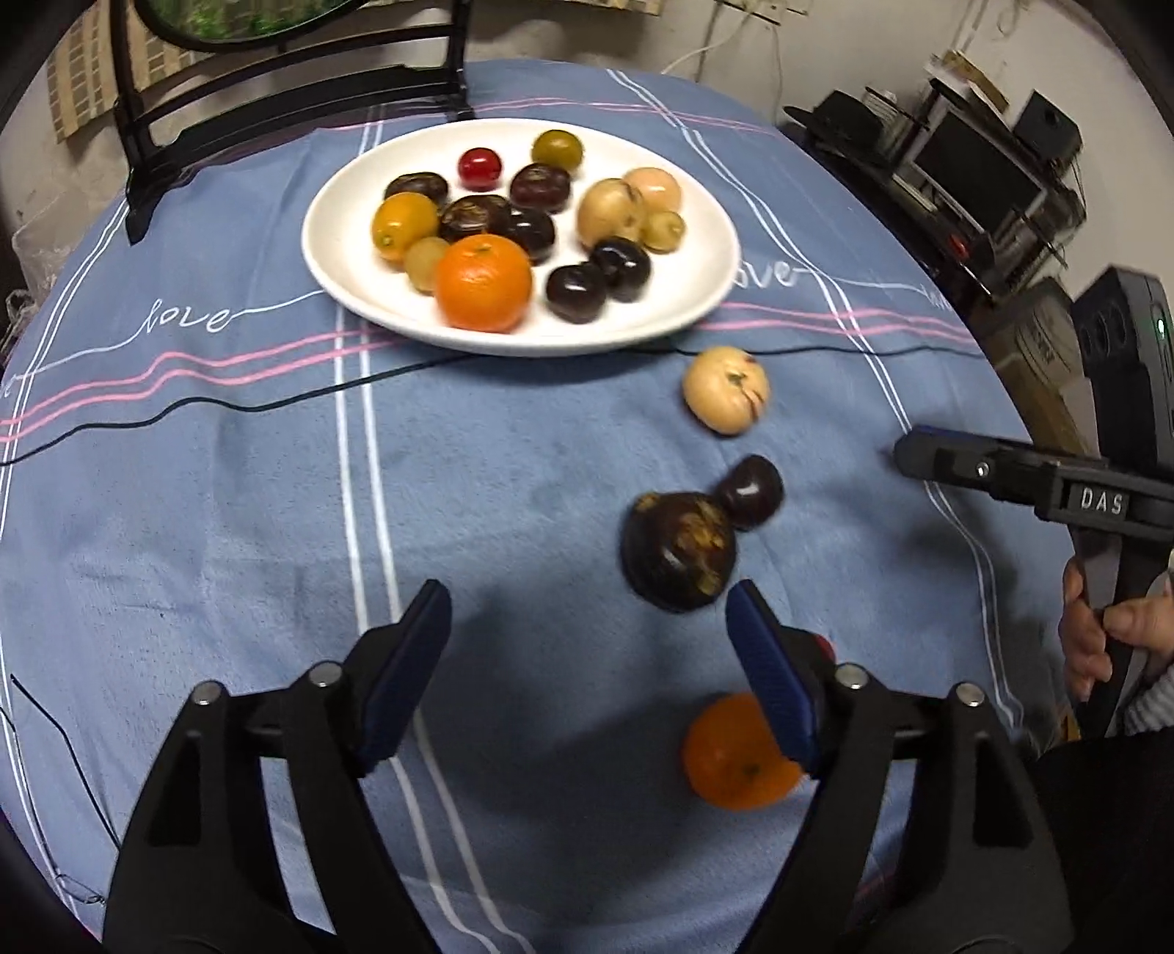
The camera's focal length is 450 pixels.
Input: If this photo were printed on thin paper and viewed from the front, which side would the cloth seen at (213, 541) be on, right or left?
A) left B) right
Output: A)
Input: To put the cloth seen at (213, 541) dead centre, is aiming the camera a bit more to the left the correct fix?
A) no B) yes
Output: B)
